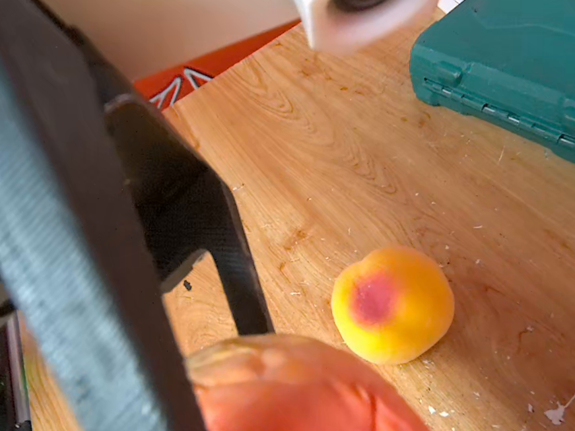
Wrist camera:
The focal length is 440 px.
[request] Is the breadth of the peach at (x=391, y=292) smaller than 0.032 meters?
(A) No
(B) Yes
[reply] A
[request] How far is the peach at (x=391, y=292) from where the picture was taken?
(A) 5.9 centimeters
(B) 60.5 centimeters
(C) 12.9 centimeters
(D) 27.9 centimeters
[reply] D
